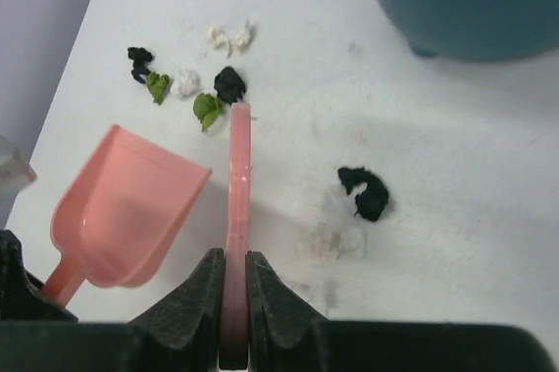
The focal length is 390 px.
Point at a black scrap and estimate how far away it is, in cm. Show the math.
Location: (230, 88)
Endpoints: (217, 96), (240, 77)
Span in the image = √((240 - 217)² + (96 - 77)²) = 30 px
Real span ≈ 3.5 cm
Depth = focal length · real span / span in the image = 390 · 3.5 / 30 = 45.5 cm
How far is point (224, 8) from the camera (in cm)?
49.3
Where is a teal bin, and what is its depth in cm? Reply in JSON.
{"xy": [471, 18], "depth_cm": 26.0}
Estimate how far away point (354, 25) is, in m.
0.400
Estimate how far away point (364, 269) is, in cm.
34.9
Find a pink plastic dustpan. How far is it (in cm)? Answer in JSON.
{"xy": [120, 216], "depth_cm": 35.2}
